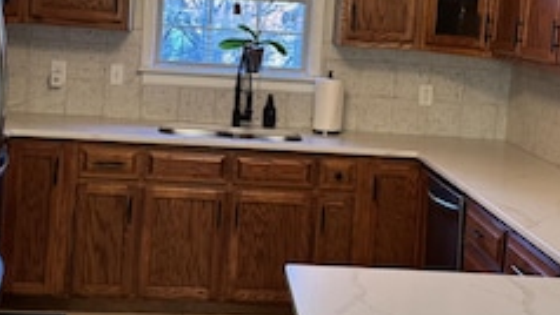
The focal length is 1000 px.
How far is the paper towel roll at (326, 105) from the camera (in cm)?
508.2
